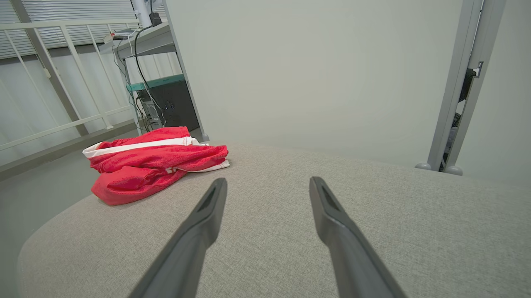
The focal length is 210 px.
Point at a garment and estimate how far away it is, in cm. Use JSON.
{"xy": [141, 162], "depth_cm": 37.0}
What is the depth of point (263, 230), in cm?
24.9
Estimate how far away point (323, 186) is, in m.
0.10
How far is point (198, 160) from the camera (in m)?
0.40
